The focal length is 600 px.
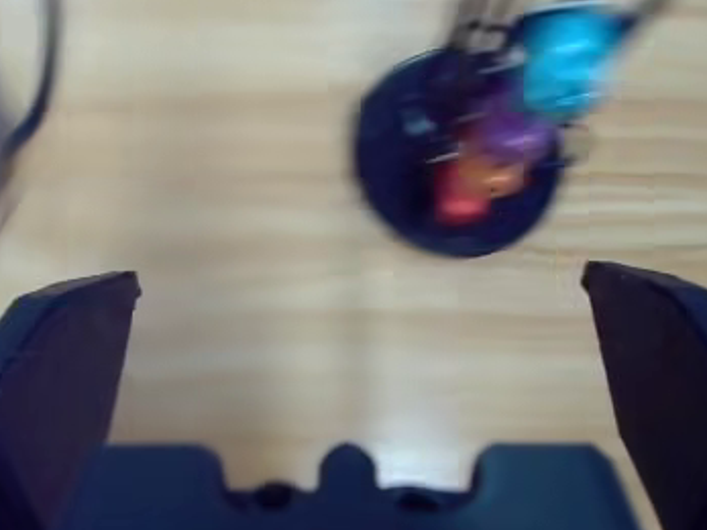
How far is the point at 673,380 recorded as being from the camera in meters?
0.089

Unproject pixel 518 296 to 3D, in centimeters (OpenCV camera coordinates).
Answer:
(8.1, 1.6, 29.9)

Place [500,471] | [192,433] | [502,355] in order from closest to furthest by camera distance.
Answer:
[500,471]
[192,433]
[502,355]

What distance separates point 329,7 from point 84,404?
0.932 ft

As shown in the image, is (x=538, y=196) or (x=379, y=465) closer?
(x=379, y=465)

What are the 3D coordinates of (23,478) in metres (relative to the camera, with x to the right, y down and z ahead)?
(-0.043, 0.027, 0.076)

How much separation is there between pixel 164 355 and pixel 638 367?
0.224 m

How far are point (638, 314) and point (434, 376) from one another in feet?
0.628

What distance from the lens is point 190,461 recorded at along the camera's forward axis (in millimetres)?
57

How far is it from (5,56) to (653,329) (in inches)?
12.79

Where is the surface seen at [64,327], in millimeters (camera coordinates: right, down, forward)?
(-43, 9, 90)

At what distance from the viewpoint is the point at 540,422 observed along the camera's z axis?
0.285 meters

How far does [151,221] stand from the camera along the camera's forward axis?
0.292 metres

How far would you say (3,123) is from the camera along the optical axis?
285 millimetres

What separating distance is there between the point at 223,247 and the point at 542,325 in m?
0.160

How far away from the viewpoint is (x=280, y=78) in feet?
1.037

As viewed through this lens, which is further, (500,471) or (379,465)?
(379,465)

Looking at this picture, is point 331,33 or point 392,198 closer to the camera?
point 392,198

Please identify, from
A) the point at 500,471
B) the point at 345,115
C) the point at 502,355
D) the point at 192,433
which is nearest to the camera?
the point at 500,471

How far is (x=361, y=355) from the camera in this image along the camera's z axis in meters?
0.285

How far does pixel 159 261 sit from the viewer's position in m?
0.287

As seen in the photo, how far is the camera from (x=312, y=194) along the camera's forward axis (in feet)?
0.993

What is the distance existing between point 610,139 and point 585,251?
0.210 ft
